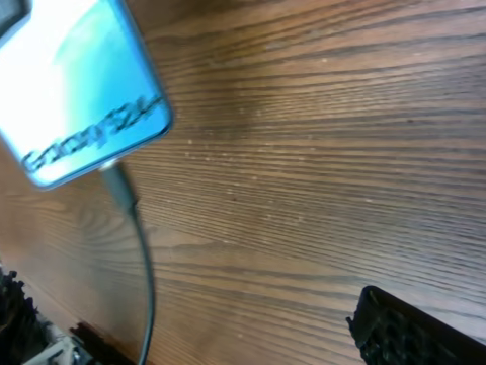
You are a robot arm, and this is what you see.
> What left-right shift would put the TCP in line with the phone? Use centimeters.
5.5 to the left
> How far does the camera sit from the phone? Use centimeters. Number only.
13.4
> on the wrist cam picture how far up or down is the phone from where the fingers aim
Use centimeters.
4.9 up
